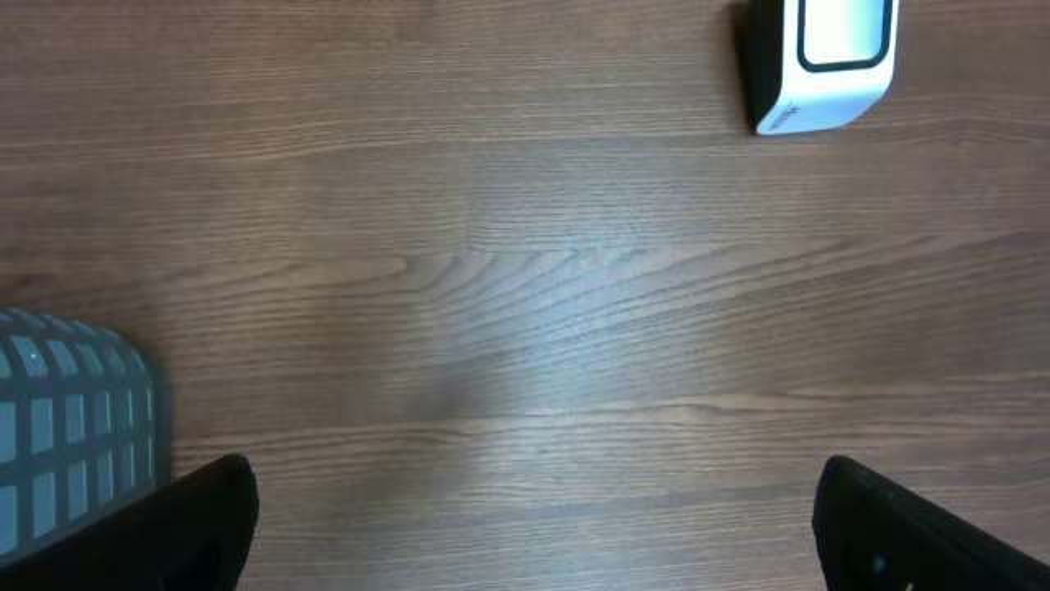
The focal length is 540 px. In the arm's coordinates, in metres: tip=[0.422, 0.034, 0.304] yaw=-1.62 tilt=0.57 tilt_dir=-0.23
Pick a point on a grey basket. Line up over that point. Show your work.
Grey basket: at (86, 429)
Going straight down, the gripper lands at: (479, 386)
Error right in the image ≈ -0.210 m
Error up in the image ≈ -0.017 m
Image right, in the arm's axes = (cos(yaw), sin(yaw)) = (cos(-1.62), sin(-1.62)) = (-0.049, -0.999)
Image up, in the arm's axes = (-sin(yaw), cos(yaw)) = (0.999, -0.049)
Move = error right · image right + error up · image up = -0.210 · (-0.049, -0.999) + (-0.017) · (0.999, -0.049) = (-0.007, 0.211) m
New position = tip + move = (0.422, 0.034) + (-0.007, 0.211) = (0.415, 0.245) m
Length of the move = √((-0.007)² + 0.211²) = 0.211 m
Already lined up (within 0.02 m)? 0.211 ≥ 0.02, so no
